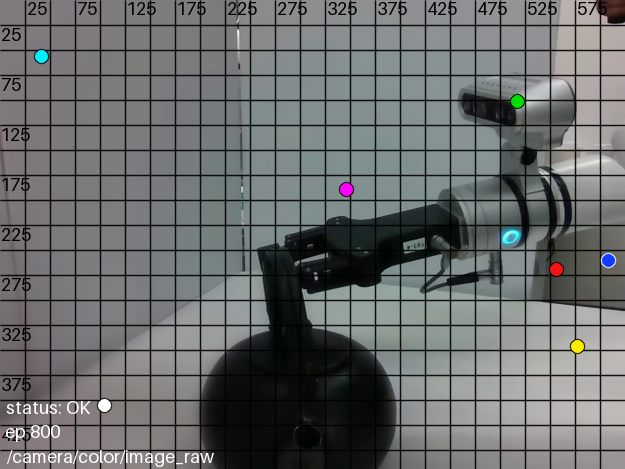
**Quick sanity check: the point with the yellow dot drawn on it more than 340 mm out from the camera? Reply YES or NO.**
YES

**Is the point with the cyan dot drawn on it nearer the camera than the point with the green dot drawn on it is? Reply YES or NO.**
NO

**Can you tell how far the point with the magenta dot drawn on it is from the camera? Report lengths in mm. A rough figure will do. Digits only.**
815

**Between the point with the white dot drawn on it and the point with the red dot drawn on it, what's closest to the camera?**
point with the white dot drawn on it

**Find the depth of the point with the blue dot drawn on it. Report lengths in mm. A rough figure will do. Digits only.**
1788

